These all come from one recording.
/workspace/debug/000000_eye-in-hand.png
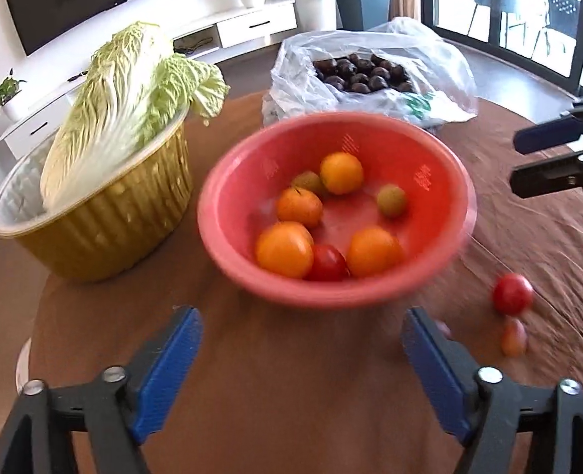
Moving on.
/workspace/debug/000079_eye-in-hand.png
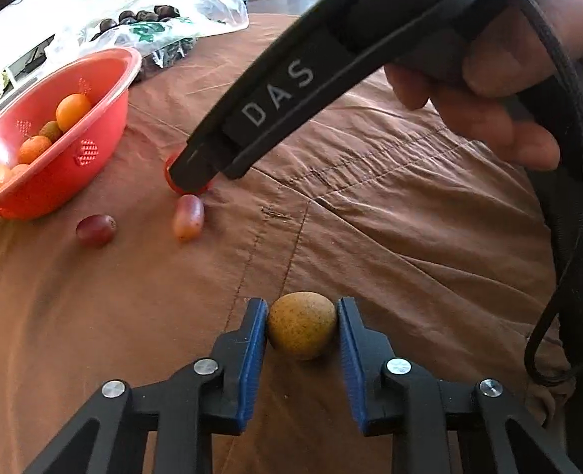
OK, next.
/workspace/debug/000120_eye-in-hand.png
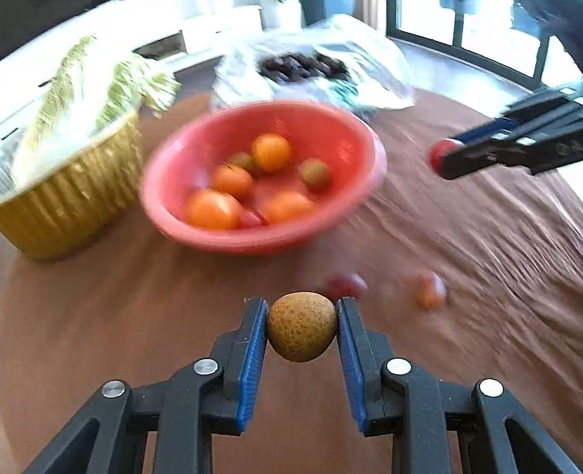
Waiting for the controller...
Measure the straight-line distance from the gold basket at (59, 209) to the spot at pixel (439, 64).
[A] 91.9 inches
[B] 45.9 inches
A
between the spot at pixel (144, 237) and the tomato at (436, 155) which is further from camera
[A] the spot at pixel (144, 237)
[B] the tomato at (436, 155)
A
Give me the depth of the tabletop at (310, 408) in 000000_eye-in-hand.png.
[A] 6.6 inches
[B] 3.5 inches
A
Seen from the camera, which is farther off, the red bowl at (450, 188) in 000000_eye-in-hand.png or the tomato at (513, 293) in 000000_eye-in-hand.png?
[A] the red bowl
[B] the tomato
A
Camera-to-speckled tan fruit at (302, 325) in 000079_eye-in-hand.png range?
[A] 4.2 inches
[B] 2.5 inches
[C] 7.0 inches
A
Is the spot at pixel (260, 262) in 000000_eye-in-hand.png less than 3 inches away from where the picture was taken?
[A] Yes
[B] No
B
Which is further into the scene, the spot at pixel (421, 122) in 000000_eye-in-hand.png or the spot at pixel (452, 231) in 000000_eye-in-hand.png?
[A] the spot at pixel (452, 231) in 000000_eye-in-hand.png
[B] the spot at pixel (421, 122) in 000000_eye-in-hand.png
B
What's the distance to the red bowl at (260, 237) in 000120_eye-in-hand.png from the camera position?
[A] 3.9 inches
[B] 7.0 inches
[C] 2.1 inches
B
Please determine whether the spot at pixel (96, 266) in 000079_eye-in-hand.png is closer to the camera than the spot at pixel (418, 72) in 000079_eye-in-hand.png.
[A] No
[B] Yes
A
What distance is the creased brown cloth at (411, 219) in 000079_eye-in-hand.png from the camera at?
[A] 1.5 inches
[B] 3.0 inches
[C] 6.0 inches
C
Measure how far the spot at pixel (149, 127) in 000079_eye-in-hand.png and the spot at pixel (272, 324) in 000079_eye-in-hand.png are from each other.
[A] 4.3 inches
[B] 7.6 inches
B
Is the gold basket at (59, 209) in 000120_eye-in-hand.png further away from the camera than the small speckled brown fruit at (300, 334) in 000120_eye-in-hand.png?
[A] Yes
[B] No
A
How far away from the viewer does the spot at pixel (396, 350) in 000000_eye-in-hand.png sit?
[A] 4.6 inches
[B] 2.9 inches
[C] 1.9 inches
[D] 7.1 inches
D
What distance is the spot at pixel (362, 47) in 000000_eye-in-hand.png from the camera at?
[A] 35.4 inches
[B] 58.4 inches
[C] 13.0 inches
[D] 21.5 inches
C
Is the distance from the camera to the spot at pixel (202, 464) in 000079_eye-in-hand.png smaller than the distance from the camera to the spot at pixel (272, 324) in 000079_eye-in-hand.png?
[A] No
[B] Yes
B
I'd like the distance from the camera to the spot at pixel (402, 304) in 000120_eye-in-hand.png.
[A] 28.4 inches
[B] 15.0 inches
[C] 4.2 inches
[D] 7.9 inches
D
